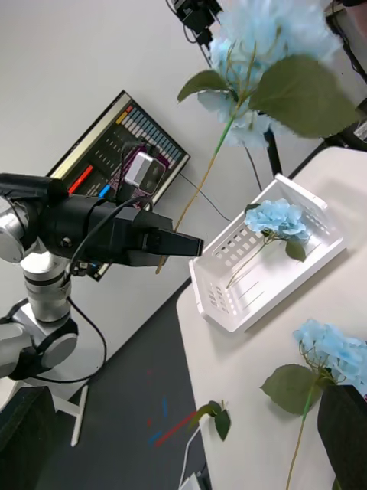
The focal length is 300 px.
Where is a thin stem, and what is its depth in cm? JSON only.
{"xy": [307, 406], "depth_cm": 49.9}
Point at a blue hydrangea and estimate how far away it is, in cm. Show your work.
Location: (286, 220)
Endpoints: (245, 217), (300, 220)
Span in the image = √((300 - 245)² + (220 - 217)²) = 55 px
Physical span ≈ 13.6 cm
Distance from the camera = focal length × physical span / span in the image = 300 × 13.6 / 55 = 74.2 cm
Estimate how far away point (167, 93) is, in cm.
206.9
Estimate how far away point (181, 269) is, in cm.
270.4
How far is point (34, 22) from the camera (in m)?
1.79
